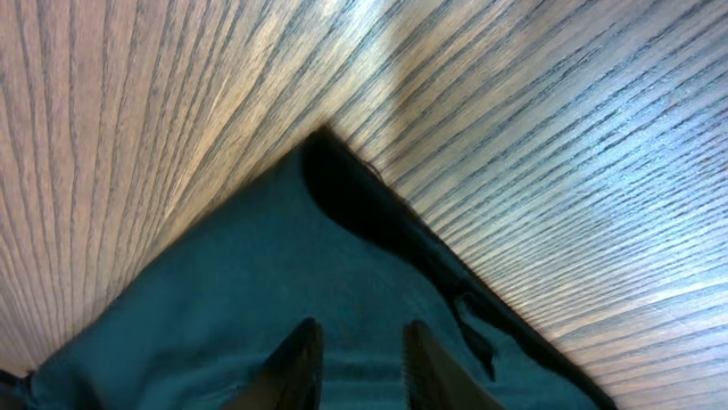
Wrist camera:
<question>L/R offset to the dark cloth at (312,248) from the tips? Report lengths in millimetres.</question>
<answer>Left 22 mm.</answer>
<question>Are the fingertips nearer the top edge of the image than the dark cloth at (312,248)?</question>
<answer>No.</answer>
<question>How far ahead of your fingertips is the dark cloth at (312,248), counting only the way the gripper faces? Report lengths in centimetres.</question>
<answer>6.9 cm.</answer>
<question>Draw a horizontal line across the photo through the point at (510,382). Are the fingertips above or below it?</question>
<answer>Above.</answer>
